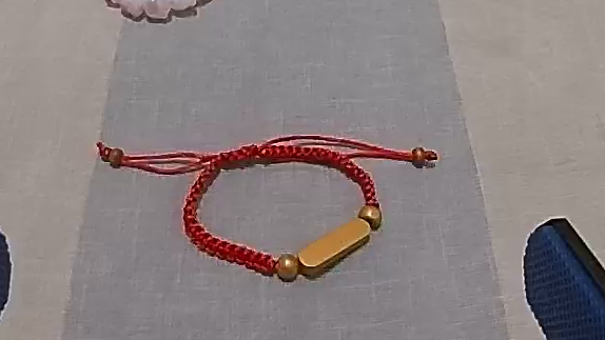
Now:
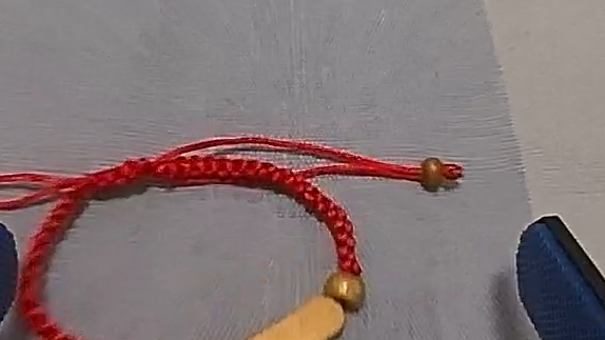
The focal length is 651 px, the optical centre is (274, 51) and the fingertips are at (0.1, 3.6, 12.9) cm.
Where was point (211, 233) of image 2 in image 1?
[292, 186]
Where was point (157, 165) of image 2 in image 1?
[261, 149]
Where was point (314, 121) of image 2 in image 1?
[349, 127]
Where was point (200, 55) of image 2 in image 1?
[278, 90]
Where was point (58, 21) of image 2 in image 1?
[189, 68]
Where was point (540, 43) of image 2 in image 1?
[487, 88]
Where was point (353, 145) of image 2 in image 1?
[372, 141]
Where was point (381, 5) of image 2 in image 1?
[387, 63]
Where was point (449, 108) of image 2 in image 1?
[429, 123]
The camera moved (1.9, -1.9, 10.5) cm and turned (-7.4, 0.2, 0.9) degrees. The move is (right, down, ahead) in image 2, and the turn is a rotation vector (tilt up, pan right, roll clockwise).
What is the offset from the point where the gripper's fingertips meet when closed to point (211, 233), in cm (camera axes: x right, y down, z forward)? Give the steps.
Same point in image 1: (292, 186)
Lens distortion: small
Without the rotation = (292, 186) rotated by (7.4, -0.2, -0.9) degrees = (291, 100)
Parallax in y = 100 - 233 = -133 px
Pixels from centre = 100 - 51 = 49 px
Depth = (focal length * move down - pixels from centre * move ahead) / parallax = (651 * (-1.9) - 49 * 10.5) / (-133) = (-1236.9 - 514.5) / (-133) = -1751.4 / (-133) = 13.2 cm
Right of the camera = (x - centre x) * depth / focal length = (211 - 274) * 13.2 / 651 = -1.3 cm
Down from the camera = (y - centre y) * depth / focal length = (233 - 51) * 13.2 / 651 = 3.7 cm
Offset = (right, down, depth) - fingertips = (-1.3, 3.7, 13.2) - (0.1, 3.6, 12.9) = (-1.4, 0.1, 0.3) cm
Between the fingers? yes
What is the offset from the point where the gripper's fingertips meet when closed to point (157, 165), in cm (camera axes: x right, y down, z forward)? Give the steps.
Same point in image 1: (261, 149)
Lens distortion: small
Without the rotation = (261, 149) rotated by (7.4, -0.2, -0.9) degrees = (260, 64)
Parallax in x = 260 - 157 = 103 px
Pixels from centre = 260 - 274 = -14 px
Depth = (focal length * move right - pixels from centre * move ahead) / parallax = (651 * 1.9 - (-14) * 10.5) / 103 = (1236.9 - (-147)) / 103 = 1383.9 / 103 = 13.4 cm
Right of the camera = (x - centre x) * depth / focal length = (157 - 274) * 13.4 / 651 = -2.4 cm
Down from the camera = (y - centre y) * depth / focal length = (165 - 51) * 13.4 / 651 = 2.3 cm
Offset = (right, down, depth) - fingertips = (-2.4, 2.3, 13.4) - (0.1, 3.6, 12.9) = (-2.5, -1.3, 0.5) cm
Between the fingers? maybe
